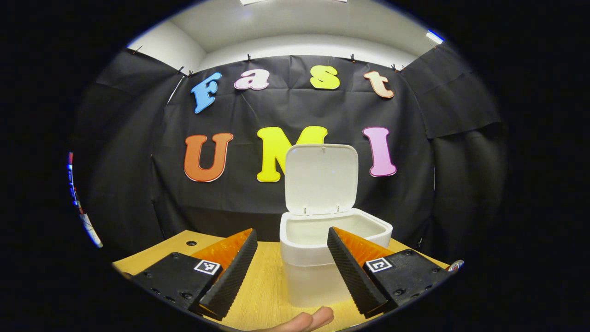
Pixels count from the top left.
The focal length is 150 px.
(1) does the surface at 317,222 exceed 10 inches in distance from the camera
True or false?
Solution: true
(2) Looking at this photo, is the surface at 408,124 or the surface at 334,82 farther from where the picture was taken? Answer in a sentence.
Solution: Between the surface at 408,124 and the surface at 334,82, the greater distance from the camera belongs to the surface at 334,82.
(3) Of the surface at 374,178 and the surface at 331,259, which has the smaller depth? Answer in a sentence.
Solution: From the camera's viewpoint, the closer of the surface at 374,178 and the surface at 331,259 is the surface at 331,259.
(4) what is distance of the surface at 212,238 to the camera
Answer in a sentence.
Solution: The surface at 212,238 has a depth from the camera of 21.8 inches.
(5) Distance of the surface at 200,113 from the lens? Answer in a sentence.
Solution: Along the camera's viewing axis, the surface at 200,113 is 26.1 inches out.
